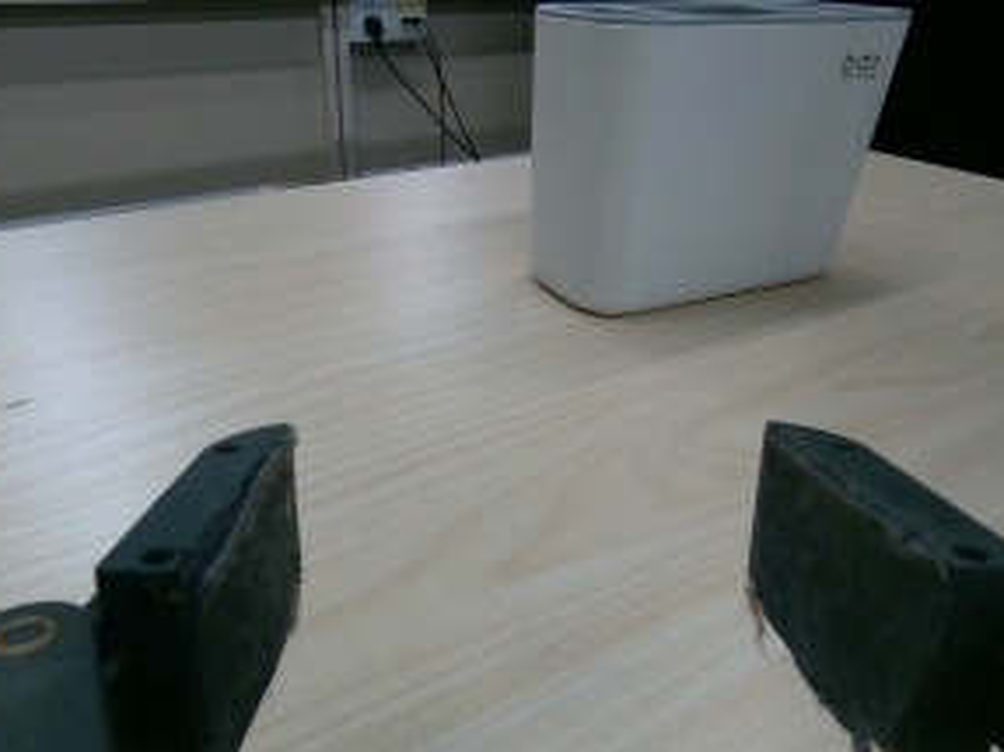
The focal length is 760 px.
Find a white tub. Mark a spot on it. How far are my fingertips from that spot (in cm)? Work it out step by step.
Where the fingertips would meet: at (533, 470), depth ≈ 11.4 cm
White tub: at (697, 159), depth ≈ 28.7 cm
Forward = object depth − fingertip depth = 28.7 − 11.4 = 17.3 cm
Right of the fingertips ≈ 7.7 cm
Down from the fingertips ≈ -10.7 cm
Total distance = √(forward² + right² + down²) = √(17.3² + 7.7² + (-10.7)²) = 21.8 cm
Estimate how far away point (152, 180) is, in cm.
143.1
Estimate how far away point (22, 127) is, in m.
1.276
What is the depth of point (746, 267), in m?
0.330
